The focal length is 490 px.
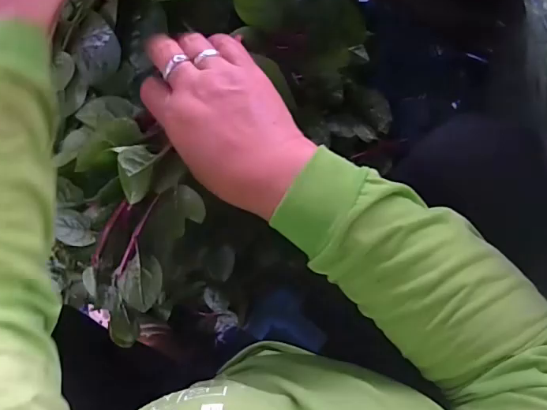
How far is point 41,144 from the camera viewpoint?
31.7cm

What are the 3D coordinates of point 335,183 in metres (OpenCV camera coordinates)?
(0.039, -0.014, 0.305)

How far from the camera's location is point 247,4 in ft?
1.453

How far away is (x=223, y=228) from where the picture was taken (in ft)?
2.155

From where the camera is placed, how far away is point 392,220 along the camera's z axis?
298mm

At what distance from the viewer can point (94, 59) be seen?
46.2cm

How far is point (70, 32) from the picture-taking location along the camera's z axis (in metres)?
0.455

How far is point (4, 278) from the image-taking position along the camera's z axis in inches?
11.29

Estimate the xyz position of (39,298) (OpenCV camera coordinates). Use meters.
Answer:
(-0.168, 0.069, 0.319)

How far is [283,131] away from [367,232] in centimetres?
9.2

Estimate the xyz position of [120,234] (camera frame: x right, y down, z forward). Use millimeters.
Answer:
(-132, 26, 403)

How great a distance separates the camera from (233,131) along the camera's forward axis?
12.53 inches

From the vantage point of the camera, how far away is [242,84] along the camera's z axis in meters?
0.330
